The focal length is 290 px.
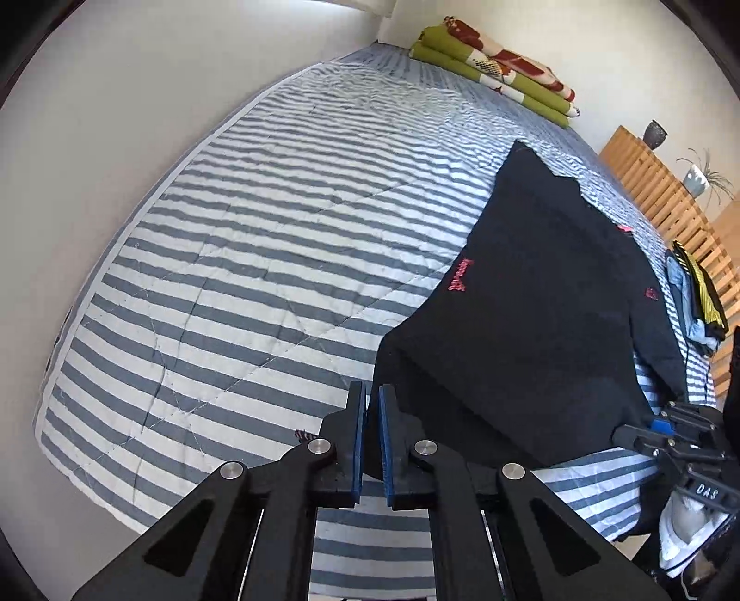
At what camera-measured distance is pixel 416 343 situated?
213 millimetres

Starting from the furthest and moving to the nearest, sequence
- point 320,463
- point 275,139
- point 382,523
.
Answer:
point 275,139, point 382,523, point 320,463

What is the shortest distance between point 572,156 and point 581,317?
0.93m

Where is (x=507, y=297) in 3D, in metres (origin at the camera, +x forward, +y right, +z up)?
(0.256, 0.135, 0.016)

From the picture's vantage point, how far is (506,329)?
23.6 cm

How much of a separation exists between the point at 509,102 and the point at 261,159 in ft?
4.23

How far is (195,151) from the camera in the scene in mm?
291

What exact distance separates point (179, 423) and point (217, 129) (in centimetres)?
40.6

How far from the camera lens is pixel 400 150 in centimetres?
37.2

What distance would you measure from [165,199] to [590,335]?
1.689 feet

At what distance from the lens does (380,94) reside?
0.50 meters

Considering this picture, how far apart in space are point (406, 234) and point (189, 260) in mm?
217

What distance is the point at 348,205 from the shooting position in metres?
0.29

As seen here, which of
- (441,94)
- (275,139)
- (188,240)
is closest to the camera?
(188,240)

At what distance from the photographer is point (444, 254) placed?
0.28 m

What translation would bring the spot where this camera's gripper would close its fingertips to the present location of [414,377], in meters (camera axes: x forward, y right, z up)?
(0.068, 0.032, -0.011)

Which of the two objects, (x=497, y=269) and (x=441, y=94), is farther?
(x=441, y=94)

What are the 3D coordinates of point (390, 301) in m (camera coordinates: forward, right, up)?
(0.242, 0.017, 0.011)

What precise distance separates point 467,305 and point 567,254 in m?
0.21

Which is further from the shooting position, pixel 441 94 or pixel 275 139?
pixel 441 94

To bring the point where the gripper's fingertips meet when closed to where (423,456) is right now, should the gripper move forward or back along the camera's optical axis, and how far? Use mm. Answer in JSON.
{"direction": "back", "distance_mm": 61}

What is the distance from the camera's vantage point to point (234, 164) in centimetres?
29.3

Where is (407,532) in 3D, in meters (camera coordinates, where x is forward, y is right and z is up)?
(0.152, 0.025, -0.151)

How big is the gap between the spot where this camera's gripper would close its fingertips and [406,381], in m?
0.07

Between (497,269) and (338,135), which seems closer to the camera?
(497,269)

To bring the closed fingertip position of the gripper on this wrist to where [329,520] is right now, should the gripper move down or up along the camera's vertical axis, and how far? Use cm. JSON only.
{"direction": "down", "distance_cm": 10.1}

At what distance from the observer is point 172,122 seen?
22.1 cm
